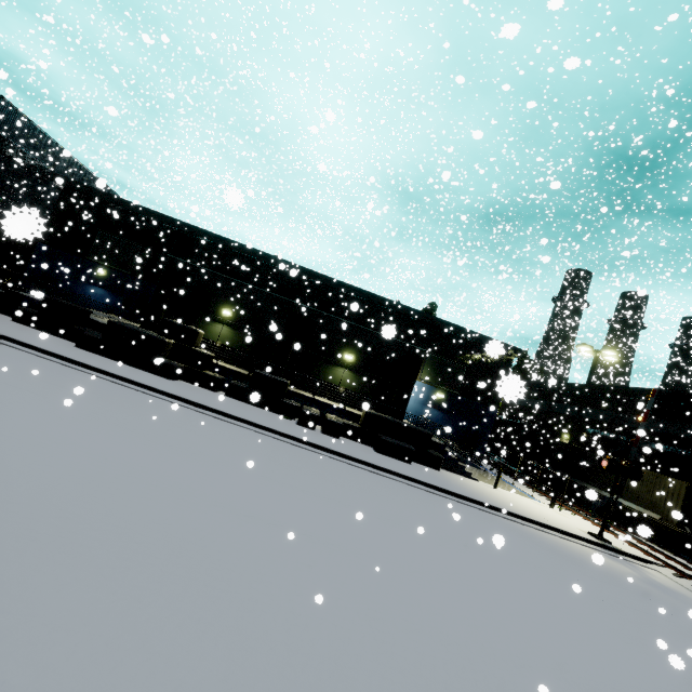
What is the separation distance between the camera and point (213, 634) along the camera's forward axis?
13.6 ft

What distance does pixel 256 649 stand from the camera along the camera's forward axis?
4.17 m

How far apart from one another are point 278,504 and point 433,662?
4.47 m

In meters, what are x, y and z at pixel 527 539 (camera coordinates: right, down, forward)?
(6.85, 7.30, 13.09)

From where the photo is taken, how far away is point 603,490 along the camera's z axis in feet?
81.9

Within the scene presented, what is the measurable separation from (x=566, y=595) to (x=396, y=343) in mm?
14869

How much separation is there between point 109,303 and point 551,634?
33.7 metres

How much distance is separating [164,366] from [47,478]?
12.0 metres

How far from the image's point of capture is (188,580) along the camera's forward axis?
16.0 ft

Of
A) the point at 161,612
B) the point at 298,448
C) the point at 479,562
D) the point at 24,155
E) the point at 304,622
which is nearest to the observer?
the point at 161,612

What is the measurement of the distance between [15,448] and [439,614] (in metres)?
8.53

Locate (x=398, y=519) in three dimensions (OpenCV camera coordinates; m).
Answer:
(1.55, 5.13, 10.23)

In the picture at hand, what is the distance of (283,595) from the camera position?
207 inches

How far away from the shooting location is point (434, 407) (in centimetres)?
3050

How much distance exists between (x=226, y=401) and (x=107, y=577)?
42.6 ft

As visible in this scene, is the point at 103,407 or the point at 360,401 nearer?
the point at 103,407

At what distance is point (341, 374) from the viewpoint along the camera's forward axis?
21859 millimetres

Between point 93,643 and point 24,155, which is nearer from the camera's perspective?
point 93,643

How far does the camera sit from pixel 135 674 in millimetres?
3396

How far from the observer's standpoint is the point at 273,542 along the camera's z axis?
6.61 m

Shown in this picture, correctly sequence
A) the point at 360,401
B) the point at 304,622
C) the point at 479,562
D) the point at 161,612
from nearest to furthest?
the point at 161,612
the point at 304,622
the point at 479,562
the point at 360,401

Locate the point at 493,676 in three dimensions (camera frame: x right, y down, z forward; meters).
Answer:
(2.20, 4.92, 5.15)
